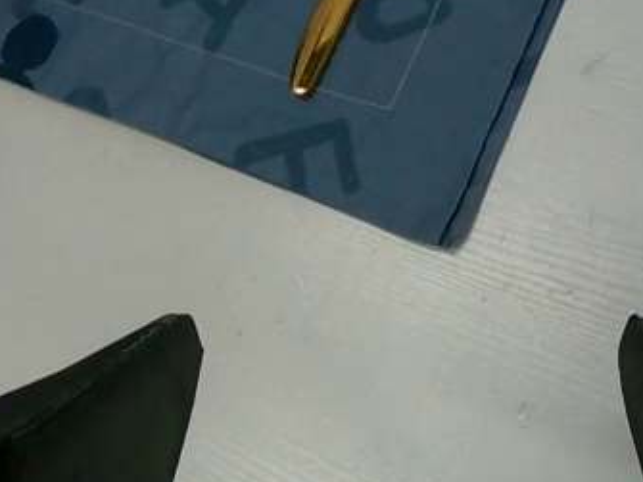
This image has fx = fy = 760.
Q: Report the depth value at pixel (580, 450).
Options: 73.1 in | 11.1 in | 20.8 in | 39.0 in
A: 11.1 in
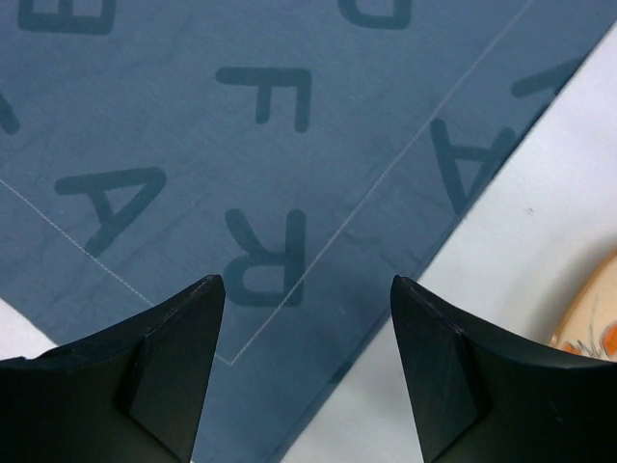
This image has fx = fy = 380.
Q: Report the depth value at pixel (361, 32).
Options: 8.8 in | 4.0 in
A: 8.8 in
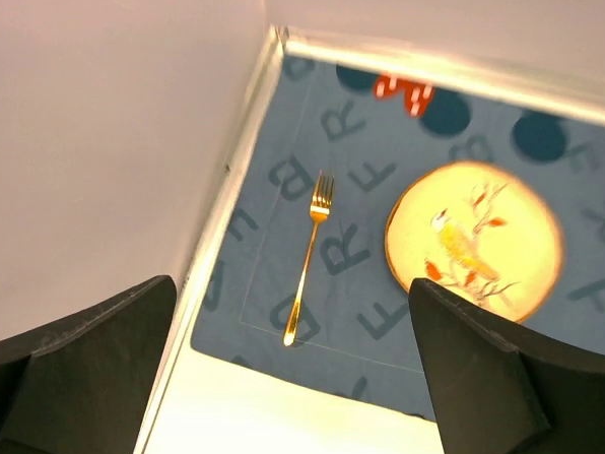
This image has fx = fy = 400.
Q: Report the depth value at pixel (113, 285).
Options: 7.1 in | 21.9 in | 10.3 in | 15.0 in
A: 15.0 in
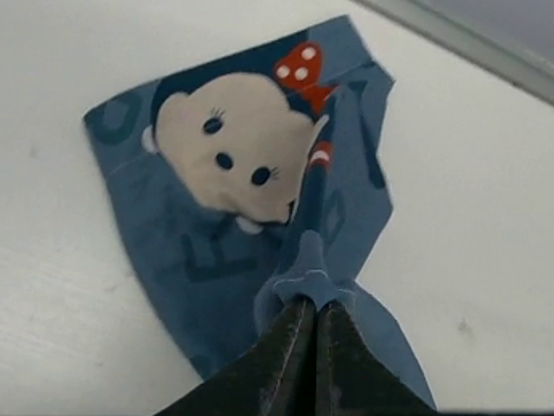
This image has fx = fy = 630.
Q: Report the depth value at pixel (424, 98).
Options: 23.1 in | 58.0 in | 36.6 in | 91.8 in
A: 23.1 in
